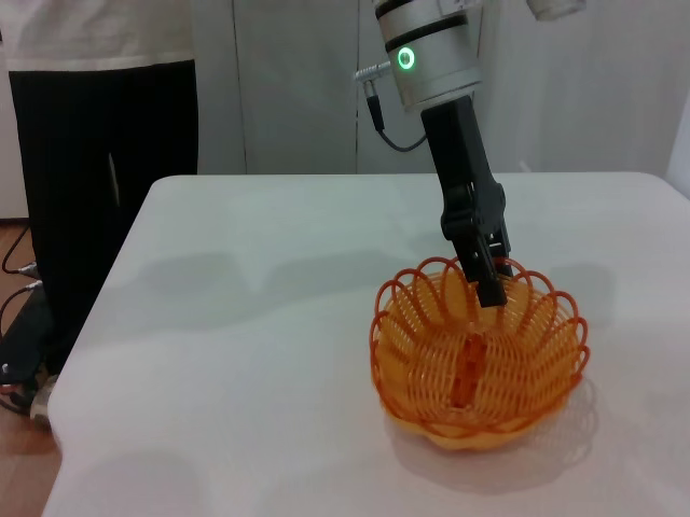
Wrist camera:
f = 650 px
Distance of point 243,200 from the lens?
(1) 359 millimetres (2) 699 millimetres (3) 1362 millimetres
(2) 699 millimetres
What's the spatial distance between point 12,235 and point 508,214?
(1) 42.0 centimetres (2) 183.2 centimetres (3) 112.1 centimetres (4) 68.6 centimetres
(2) 183.2 centimetres
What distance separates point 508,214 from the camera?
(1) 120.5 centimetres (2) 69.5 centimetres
(2) 69.5 centimetres
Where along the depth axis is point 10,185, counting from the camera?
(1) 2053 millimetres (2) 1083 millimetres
(1) 2053 millimetres
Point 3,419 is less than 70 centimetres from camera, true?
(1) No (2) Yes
(1) No
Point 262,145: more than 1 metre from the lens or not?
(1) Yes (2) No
(1) Yes
